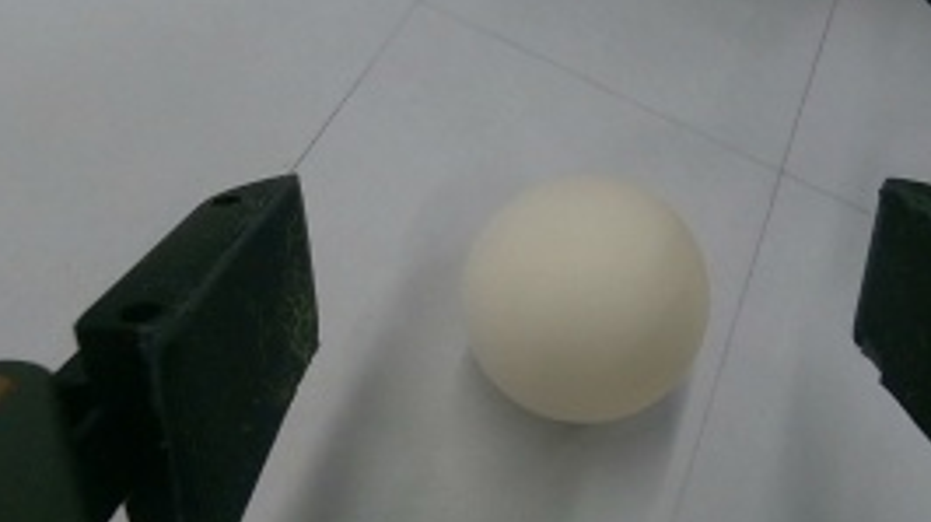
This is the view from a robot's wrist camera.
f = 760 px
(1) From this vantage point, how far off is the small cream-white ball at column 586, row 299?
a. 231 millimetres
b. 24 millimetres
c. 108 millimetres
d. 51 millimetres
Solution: c.
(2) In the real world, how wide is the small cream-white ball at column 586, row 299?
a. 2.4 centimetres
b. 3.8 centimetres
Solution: b.
